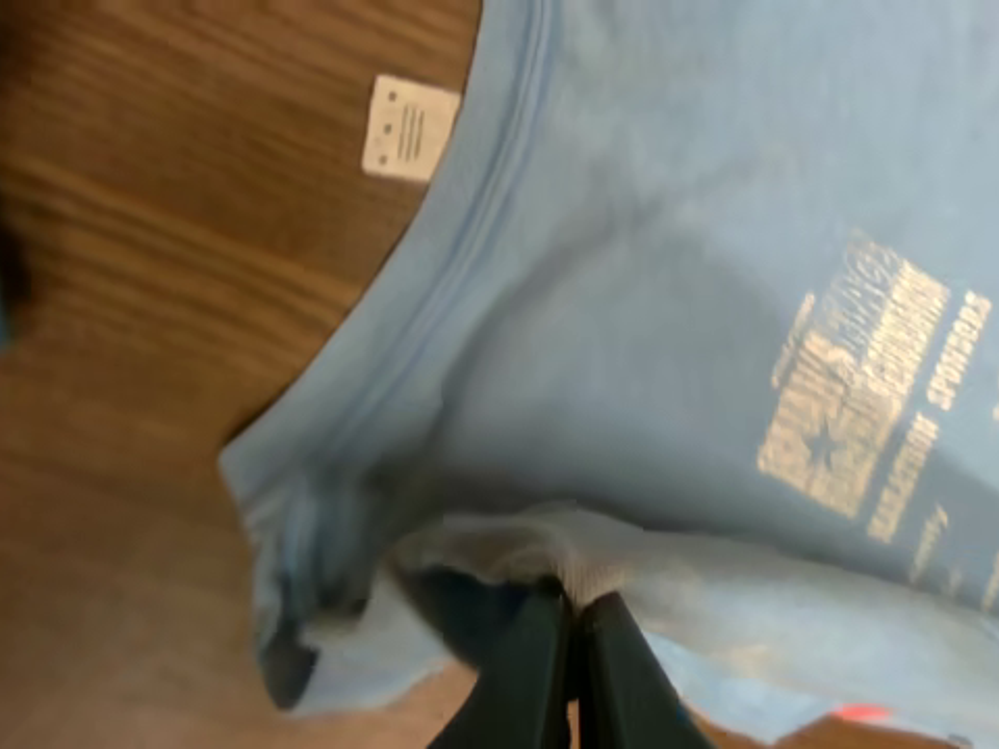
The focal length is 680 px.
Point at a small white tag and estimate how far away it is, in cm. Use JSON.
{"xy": [413, 107], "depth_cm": 19.0}
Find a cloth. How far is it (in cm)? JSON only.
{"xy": [796, 308], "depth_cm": 23.2}
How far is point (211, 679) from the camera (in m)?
0.195
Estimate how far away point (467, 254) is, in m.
0.199
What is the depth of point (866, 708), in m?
0.252
